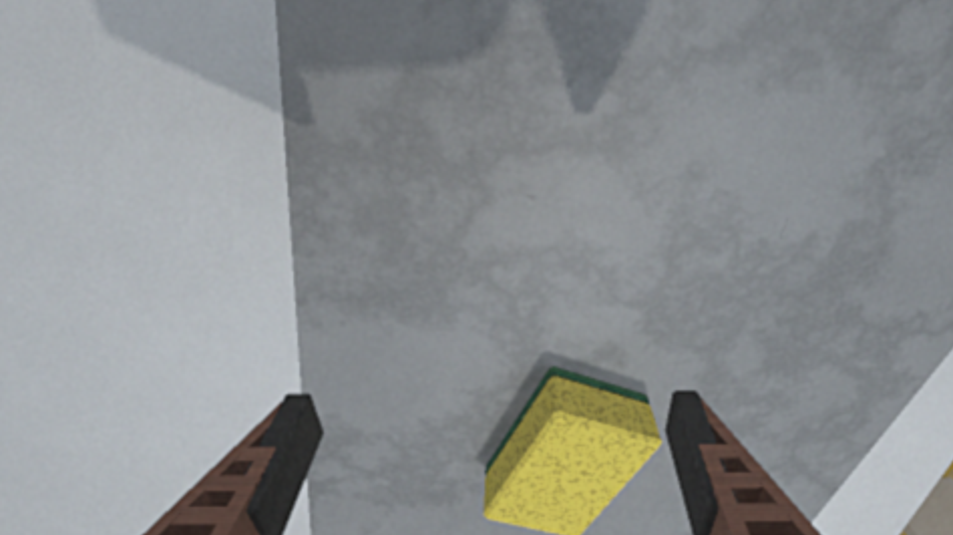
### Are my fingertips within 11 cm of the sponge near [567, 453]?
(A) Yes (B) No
(B)

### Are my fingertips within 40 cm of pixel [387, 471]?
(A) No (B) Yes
(B)

